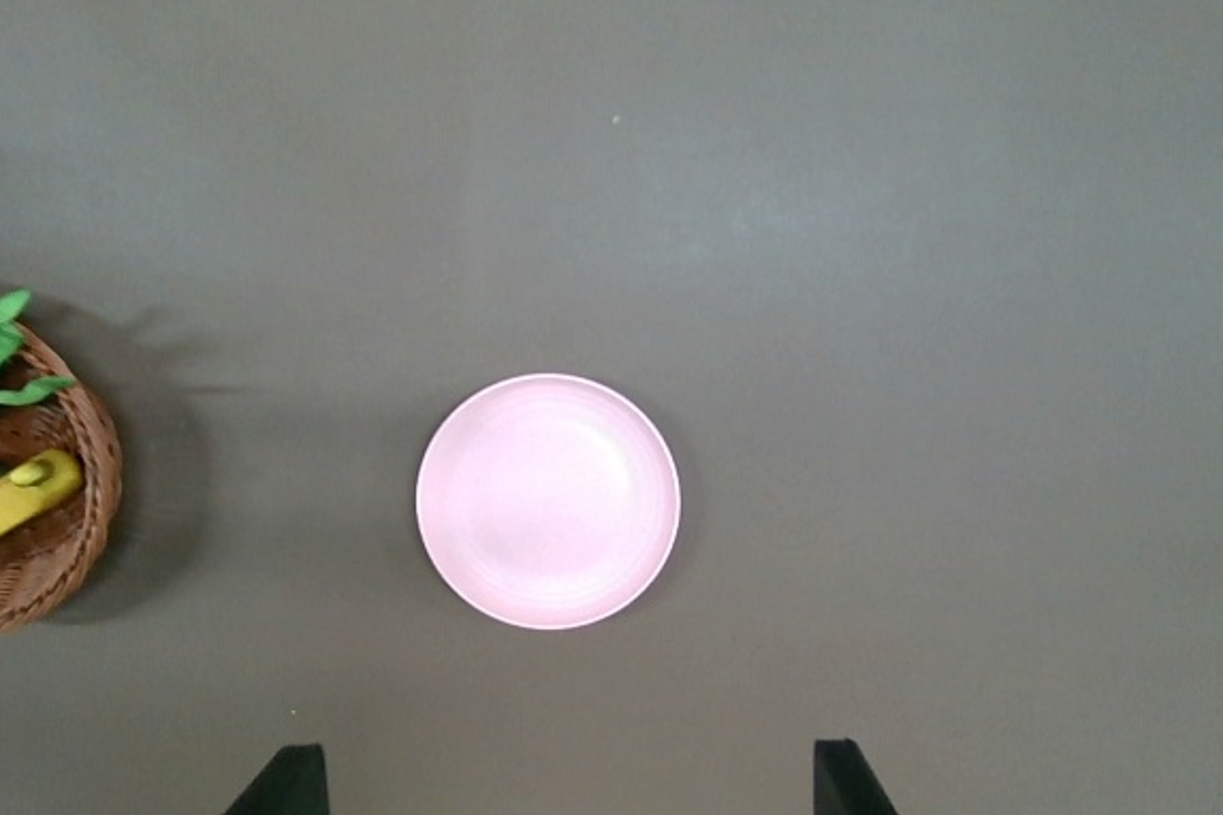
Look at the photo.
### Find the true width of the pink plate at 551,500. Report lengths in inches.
It measures about 7.8 inches.

